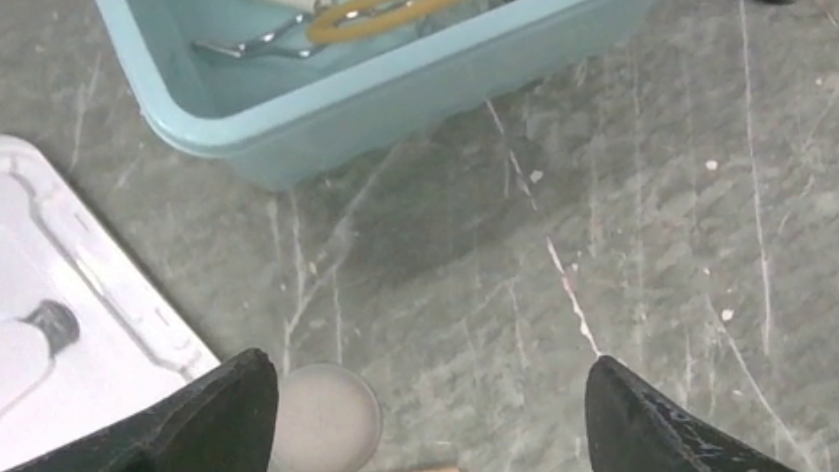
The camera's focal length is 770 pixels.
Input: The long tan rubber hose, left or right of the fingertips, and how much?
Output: left by 7.3 cm
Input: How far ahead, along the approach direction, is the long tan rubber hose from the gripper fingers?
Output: 30.6 cm
